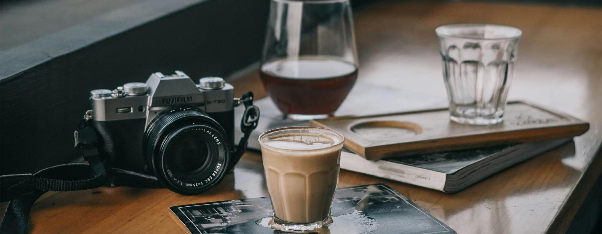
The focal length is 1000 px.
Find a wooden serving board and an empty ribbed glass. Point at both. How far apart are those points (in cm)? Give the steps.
Wooden serving board: at (448, 130), depth ≈ 82.9 cm
Empty ribbed glass: at (478, 70), depth ≈ 85.6 cm
Gap in the image plane ≈ 6.0 cm
Depth gap = 85.6 - 82.9 = 2.7 cm
Total distance = √(gap in the image plane² + depth gap²) = √(6.0² + 2.7²) = 6.6 cm
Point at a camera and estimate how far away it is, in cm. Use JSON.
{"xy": [169, 128], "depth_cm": 74.8}
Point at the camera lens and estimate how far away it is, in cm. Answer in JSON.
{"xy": [186, 149], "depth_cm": 76.6}
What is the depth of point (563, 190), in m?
0.771
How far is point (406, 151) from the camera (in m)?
0.786
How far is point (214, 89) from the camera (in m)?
0.786
